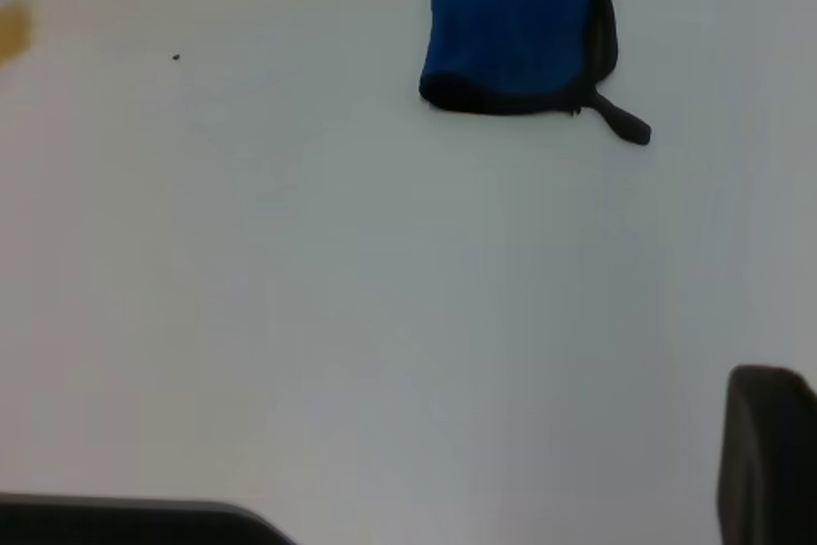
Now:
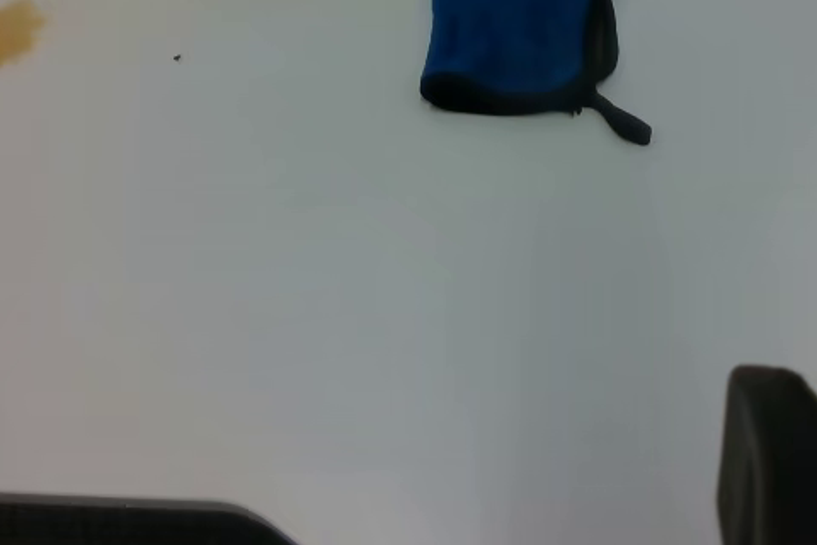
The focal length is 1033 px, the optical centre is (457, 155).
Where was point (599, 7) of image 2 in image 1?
[598, 6]
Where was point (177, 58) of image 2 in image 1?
[175, 57]
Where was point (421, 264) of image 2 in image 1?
[419, 264]
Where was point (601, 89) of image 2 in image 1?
[601, 89]
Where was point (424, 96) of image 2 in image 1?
[423, 96]
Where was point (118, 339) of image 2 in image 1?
[116, 340]
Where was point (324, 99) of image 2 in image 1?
[322, 99]
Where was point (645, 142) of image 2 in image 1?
[645, 141]
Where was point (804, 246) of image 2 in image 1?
[803, 245]
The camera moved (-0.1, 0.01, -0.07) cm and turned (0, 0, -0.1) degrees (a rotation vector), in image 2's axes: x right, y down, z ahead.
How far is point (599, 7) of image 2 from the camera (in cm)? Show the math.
Match in image 1: (598, 6)
Lens distortion: small
Without the rotation = (598, 6) rotated by (0, 0, 0.1) degrees = (598, 6)
Shift in x = 598 - 599 = -1 px, too small to triangulate
Depth by eye ≈ 59.4 cm
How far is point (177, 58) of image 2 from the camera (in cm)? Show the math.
Match in image 1: (175, 57)
Lens distortion: small
Without the rotation = (175, 57) rotated by (0, 0, 0.1) degrees = (175, 57)
Shift in x = 175 - 177 = -2 px, too small to triangulate
Depth by eye ≈ 58.7 cm
